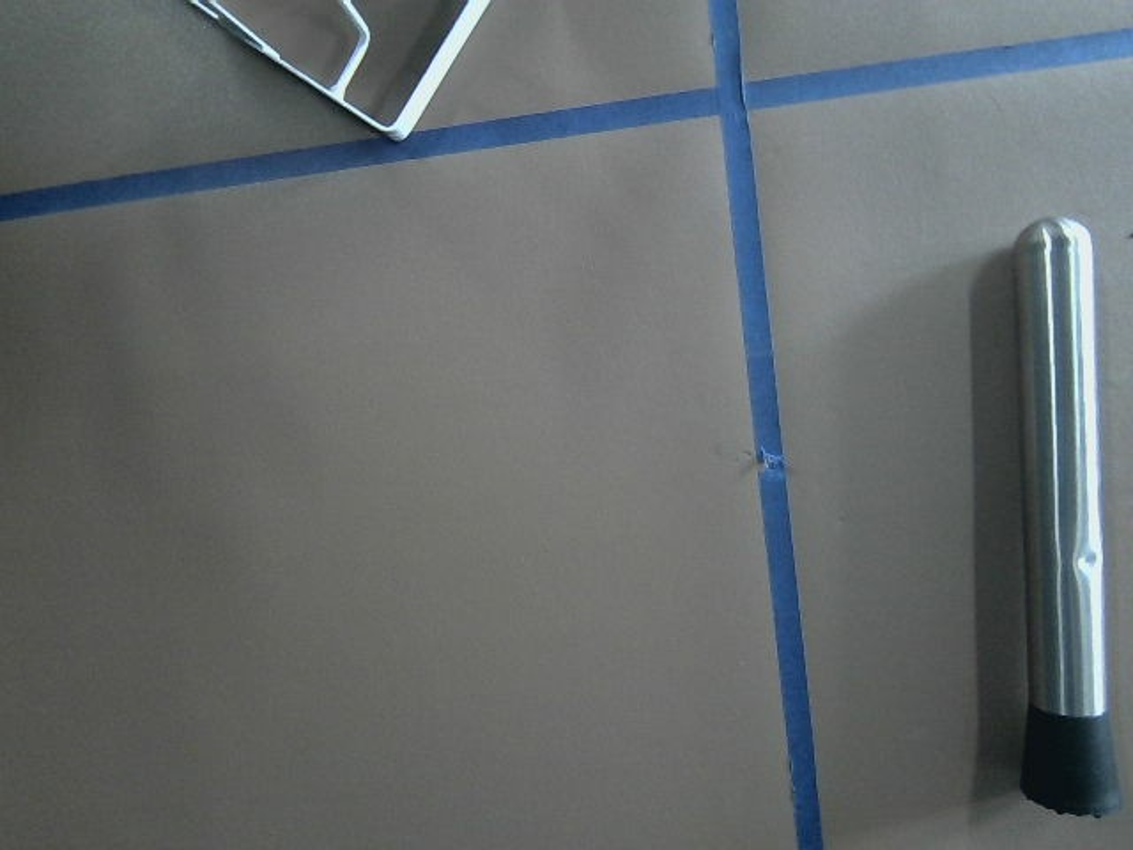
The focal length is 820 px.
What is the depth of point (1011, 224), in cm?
29.5
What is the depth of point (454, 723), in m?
0.324
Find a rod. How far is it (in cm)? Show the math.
Position in the image: (1064, 532)
Opposite edges: (1064, 218), (1070, 813)
Apparent size = √((1070 - 1064)² + (813 - 218)²) = 595 px
Physical size ≈ 20.6 cm
Depth = focal length × physical size / apparent size = 820 × 20.6 / 595 = 28.4 cm
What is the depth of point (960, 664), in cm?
31.0
